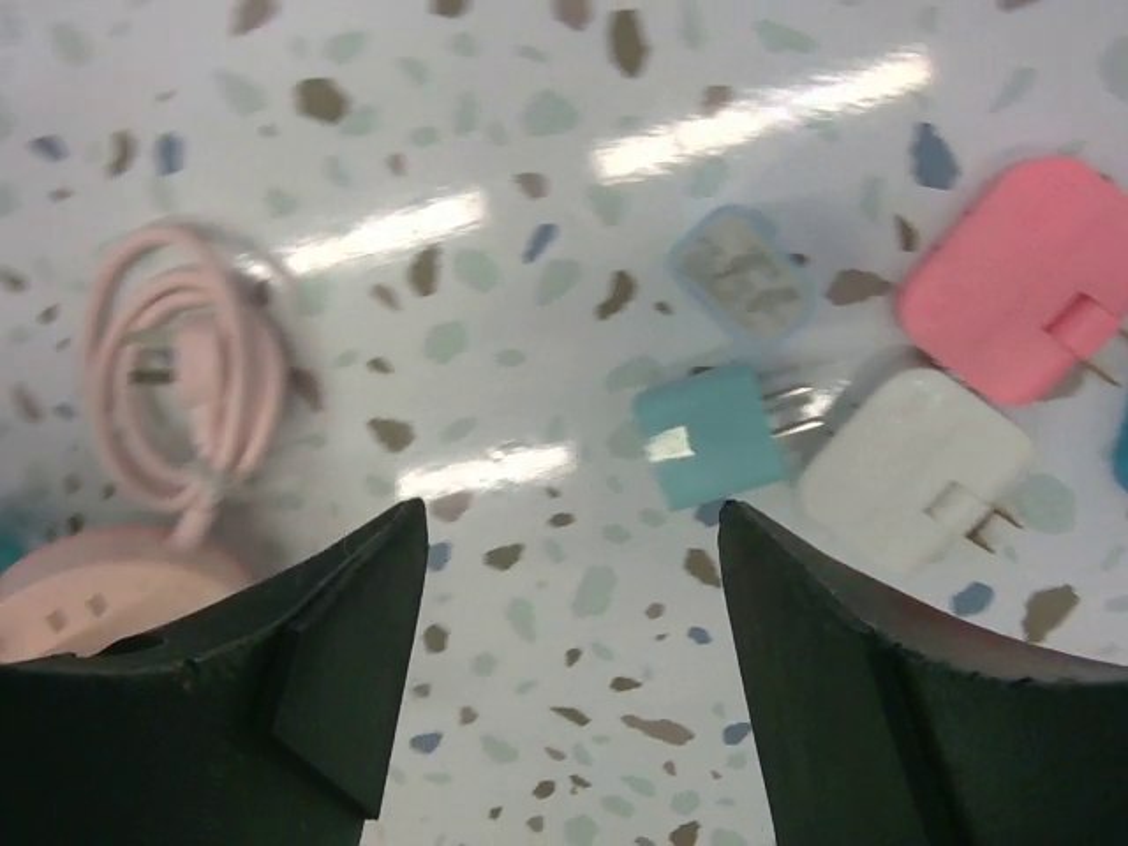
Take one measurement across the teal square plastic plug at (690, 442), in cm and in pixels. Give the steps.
True size: about 4.0 cm
Edge pixels: (648, 457), (765, 418)
Size in the image = sqrt((765 - 648)^2 + (457 - 418)^2) = 123 px
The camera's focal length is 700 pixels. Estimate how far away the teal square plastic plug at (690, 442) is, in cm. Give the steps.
Distance from the camera = focal length * true size / size in the image = 700 * 4.0 / 123 = 22.8 cm
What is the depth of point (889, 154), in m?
0.215
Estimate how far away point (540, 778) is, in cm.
32.5
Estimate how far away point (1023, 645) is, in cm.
7.4
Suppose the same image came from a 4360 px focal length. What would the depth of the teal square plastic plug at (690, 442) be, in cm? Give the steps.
Distance from the camera = focal length * true size / size in the image = 4360 * 4.0 / 123 = 141.8 cm
